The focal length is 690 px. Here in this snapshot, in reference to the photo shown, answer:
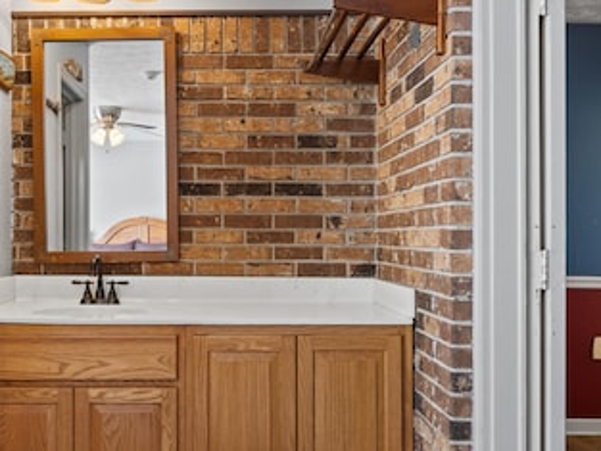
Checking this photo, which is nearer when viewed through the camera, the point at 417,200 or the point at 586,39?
the point at 417,200

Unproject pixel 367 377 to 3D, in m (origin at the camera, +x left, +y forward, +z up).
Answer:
(-0.21, 2.27, -0.50)

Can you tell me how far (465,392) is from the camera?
6.30 feet

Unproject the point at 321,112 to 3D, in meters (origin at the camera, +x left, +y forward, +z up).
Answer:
(-0.08, 2.89, 0.47)

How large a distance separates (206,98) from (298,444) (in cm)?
144

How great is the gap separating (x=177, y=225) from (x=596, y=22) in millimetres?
2820

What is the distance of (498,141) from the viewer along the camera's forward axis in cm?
185

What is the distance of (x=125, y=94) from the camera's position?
9.21ft

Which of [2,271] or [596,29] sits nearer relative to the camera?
[2,271]

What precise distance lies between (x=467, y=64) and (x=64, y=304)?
178 cm

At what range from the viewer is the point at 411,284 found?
7.73 feet

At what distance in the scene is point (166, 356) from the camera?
225cm

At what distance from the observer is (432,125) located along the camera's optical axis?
210cm

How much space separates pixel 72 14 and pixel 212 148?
2.67ft

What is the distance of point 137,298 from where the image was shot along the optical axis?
2797 millimetres

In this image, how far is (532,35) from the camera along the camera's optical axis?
1845mm

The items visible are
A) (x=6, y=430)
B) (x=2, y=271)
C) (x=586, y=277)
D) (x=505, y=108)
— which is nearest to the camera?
(x=505, y=108)

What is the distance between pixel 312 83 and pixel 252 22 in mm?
358

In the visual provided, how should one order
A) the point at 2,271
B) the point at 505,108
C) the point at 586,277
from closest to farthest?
1. the point at 505,108
2. the point at 2,271
3. the point at 586,277

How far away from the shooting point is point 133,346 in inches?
88.4

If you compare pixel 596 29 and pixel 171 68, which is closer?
pixel 171 68

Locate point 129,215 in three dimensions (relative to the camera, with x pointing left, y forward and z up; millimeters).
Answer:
(714, 2805, 40)

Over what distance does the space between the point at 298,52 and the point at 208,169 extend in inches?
24.1
